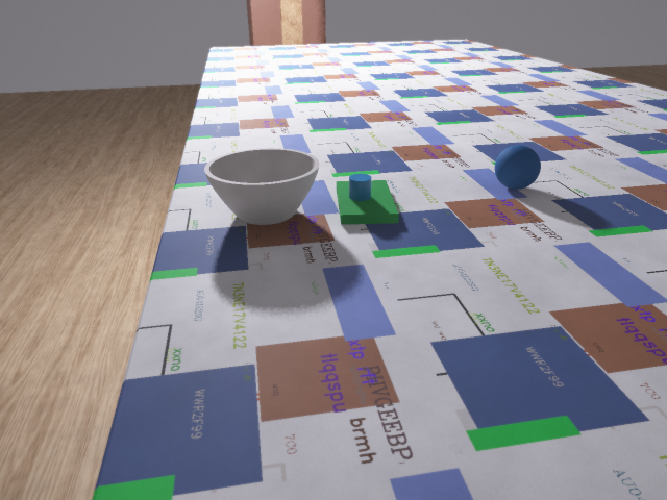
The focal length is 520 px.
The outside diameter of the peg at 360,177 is 1.9 centimeters.
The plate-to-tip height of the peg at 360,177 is 1.7 centimeters.
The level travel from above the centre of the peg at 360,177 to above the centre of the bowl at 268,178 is 8.1 centimeters.
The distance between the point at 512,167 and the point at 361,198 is 13.9 centimeters.
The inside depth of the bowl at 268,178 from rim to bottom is 3.7 centimeters.
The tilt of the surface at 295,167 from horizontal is 66°.
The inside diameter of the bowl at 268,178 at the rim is 8.4 centimeters.
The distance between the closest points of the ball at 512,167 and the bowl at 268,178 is 16.6 centimeters.
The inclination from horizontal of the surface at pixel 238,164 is 69°.
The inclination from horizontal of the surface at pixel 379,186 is 0°.
